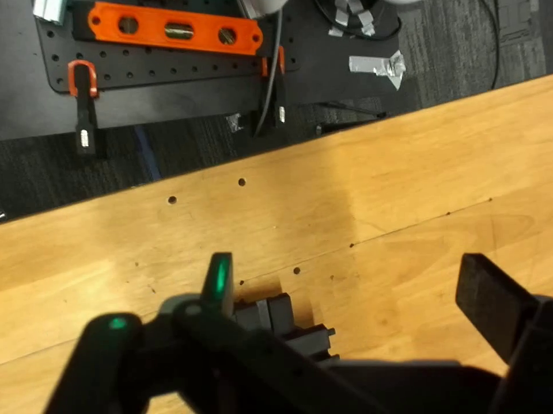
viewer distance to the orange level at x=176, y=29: 48.5 cm
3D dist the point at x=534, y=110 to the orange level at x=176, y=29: 47.3 cm
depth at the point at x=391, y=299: 56.0 cm
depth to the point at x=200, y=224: 47.6 cm
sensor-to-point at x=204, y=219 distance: 47.7 cm
